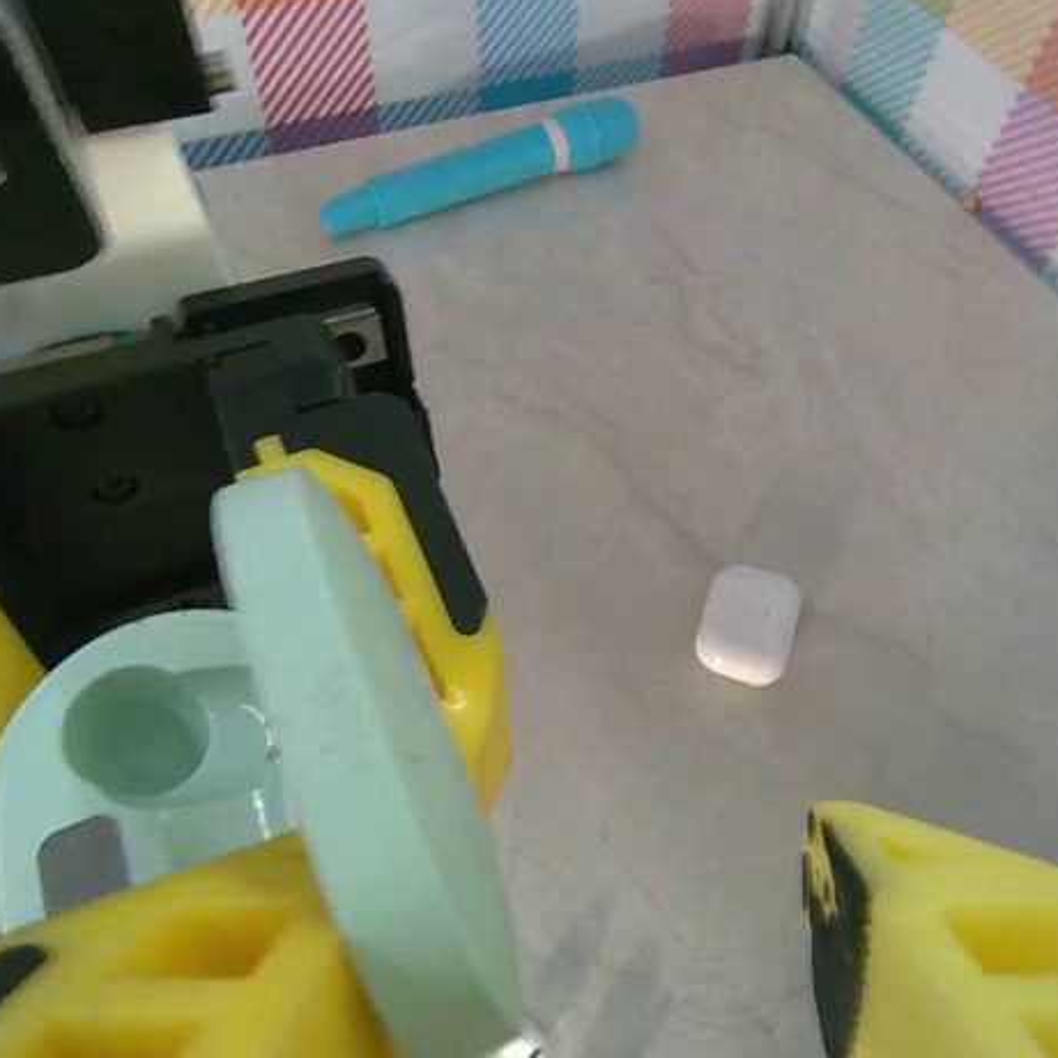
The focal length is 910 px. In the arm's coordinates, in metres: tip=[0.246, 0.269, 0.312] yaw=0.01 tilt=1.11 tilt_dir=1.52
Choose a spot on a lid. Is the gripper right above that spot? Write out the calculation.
Lid: pixel (362, 737)
Spot straight below the gripper: below the picture
Offset right in the picture ≈ -0.022 m
Offset up in the picture ≈ -0.003 m
Picture right, in the arm's axes = (cos(yaw), sin(yaw)) = (cos(0.01), sin(0.01)) = (1.000, 0.010)
Picture up, in the arm's axes = (-sin(yaw), cos(yaw)) = (-0.010, 1.000)
Move = offset right × picture right + offset up × picture up = -0.022 × (1.000, 0.010) + (-0.003) × (-0.010, 1.000) = (-0.022, -0.003) m
Target = tip + move = (0.246, 0.269) + (-0.022, -0.003) = (0.224, 0.266) m
Distance to move = √((-0.022)² + (-0.003)²) = 0.022 m
Lined up (within 0.02 m)? 0.022 ≥ 0.02, so no
